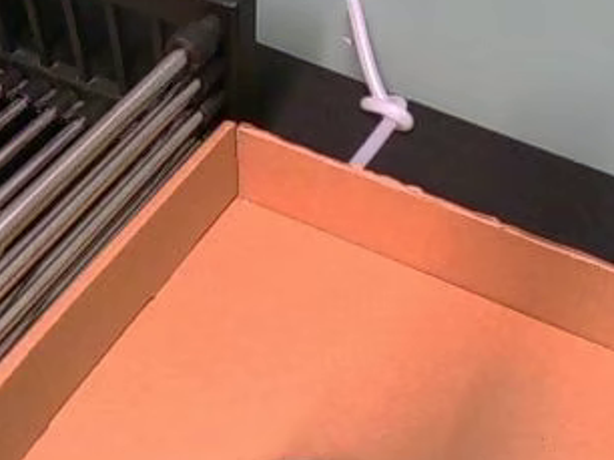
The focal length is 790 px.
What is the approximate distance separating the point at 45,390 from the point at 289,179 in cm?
12.5

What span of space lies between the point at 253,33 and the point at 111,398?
0.148 metres

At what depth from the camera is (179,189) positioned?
0.294 m

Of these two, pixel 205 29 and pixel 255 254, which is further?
pixel 255 254

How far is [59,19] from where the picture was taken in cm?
35.7

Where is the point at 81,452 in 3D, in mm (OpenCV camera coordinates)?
(-75, 74, 261)

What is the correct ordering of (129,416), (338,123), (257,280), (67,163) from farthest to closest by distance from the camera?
(338,123) → (257,280) → (129,416) → (67,163)

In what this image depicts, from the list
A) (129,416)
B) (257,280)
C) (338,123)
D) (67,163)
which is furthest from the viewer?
(338,123)

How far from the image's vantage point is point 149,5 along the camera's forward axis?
0.304 meters

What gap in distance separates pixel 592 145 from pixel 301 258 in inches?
5.91

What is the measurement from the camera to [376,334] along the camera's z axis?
0.973 ft

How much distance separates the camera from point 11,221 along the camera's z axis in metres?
0.228

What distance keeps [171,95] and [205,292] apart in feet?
0.248

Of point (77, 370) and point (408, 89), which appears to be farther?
point (408, 89)

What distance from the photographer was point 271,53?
415 mm

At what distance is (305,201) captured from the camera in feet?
1.063

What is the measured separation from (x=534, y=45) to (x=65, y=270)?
220mm

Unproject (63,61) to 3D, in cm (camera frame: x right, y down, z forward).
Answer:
(-11.2, -7.7, 36.9)

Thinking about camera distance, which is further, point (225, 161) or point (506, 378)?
point (225, 161)

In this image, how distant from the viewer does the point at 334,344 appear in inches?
11.54

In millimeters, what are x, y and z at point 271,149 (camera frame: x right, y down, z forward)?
(-14, -31, 316)

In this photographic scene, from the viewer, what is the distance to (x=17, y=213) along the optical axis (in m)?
0.230

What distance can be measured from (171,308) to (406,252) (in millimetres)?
94
